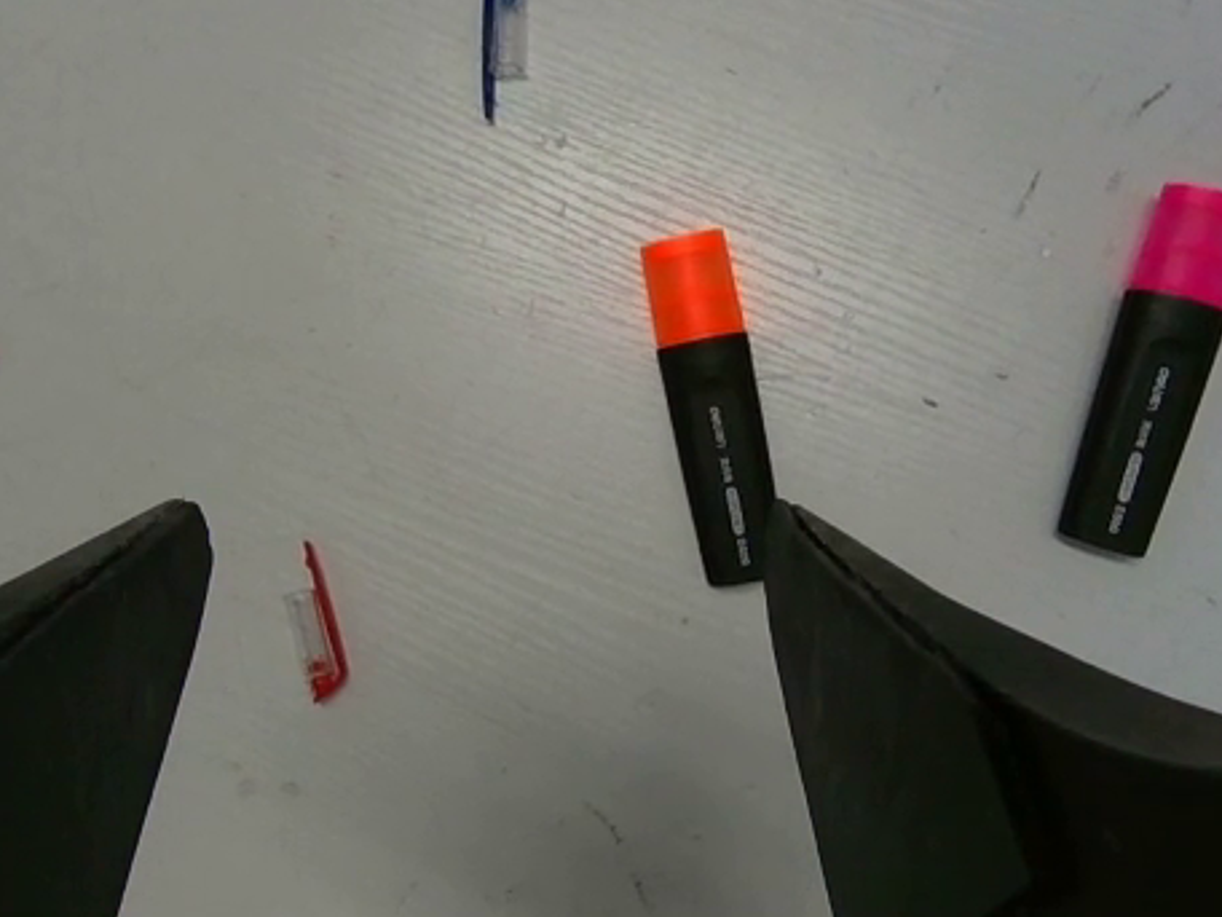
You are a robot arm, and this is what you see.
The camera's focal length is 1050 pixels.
the orange-capped highlighter at (703, 355) length estimate:
103 mm
the pink-capped highlighter at (1175, 309) overall length:
105 mm
the orange cap at (692, 288) span across:
25 mm
camera-to-orange cap at (692, 288) distance:
312 mm
the orange-capped highlighter at (703, 355) est. width:
25 mm
